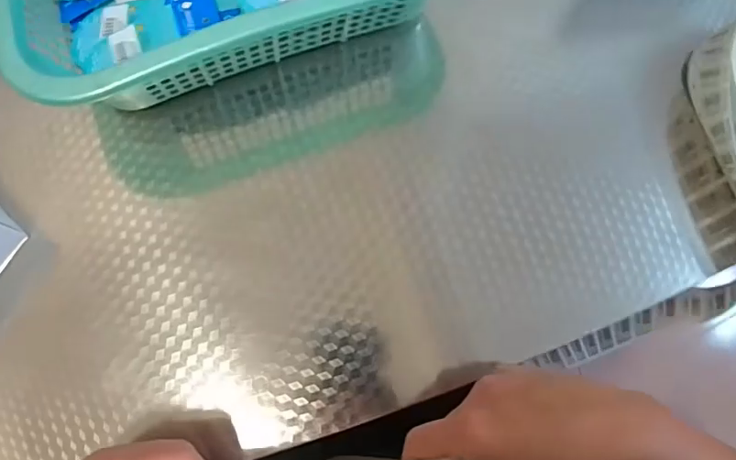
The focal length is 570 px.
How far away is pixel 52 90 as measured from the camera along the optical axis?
0.826 feet

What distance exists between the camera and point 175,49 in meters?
0.261

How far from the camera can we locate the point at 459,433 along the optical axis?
271 mm

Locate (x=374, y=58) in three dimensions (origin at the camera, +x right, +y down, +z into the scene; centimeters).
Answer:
(0.8, -12.6, 40.1)

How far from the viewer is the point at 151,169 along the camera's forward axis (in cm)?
41.4

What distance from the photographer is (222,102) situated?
0.381 m

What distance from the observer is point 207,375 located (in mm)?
5842

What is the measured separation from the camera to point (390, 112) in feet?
1.499

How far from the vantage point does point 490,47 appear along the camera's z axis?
182.0 centimetres

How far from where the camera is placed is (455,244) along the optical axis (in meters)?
1.960
